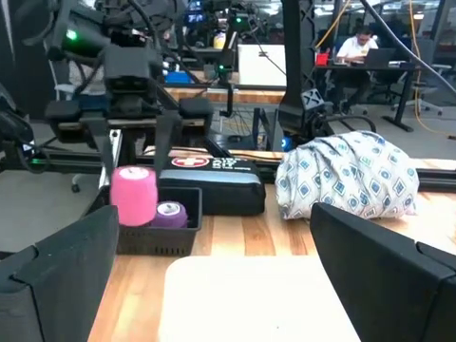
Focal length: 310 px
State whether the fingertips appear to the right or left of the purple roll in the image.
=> right
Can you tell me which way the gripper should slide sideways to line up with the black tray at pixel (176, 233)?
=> left
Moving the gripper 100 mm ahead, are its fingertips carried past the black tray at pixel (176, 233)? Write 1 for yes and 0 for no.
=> 0
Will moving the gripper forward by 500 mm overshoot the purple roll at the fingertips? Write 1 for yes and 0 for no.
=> 1
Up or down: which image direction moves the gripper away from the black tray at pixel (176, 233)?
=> up
